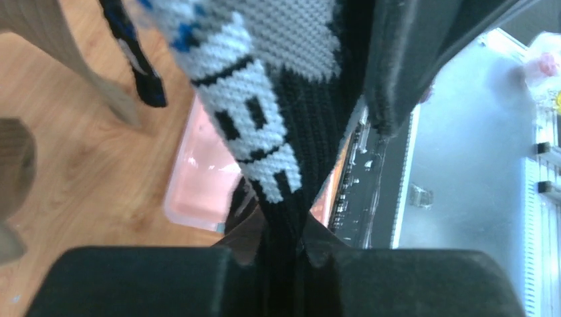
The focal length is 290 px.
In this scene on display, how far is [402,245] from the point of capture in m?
0.519

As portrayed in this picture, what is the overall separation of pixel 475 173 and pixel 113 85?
723 mm

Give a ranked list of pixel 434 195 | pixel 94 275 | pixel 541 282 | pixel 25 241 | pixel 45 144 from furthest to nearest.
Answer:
pixel 541 282 > pixel 434 195 > pixel 45 144 > pixel 25 241 > pixel 94 275

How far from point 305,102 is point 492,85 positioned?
885mm

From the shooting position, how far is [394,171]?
0.555 metres

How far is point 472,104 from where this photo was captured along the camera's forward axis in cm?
68.7

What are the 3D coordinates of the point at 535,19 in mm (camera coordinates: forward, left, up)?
(890, -804, 439)

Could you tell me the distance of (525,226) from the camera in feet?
2.103

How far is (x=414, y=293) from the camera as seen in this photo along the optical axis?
3.0cm

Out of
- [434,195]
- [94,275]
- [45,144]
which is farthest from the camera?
[434,195]

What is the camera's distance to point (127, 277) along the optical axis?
3.2 cm

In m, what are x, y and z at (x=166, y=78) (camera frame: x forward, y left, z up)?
(0.455, 0.179, 0.125)

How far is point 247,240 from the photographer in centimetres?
8.4

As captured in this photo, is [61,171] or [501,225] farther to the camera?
[501,225]

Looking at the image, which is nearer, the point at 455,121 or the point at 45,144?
the point at 45,144

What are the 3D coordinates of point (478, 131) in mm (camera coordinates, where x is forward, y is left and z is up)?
(668, -469, 63)

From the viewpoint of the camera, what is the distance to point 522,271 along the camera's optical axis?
602 mm

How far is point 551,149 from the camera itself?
27.99 inches

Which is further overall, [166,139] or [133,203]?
[166,139]

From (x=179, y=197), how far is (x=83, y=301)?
40.5 cm

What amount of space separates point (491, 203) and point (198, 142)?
631 mm

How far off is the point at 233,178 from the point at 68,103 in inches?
9.80

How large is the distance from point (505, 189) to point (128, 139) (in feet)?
2.563
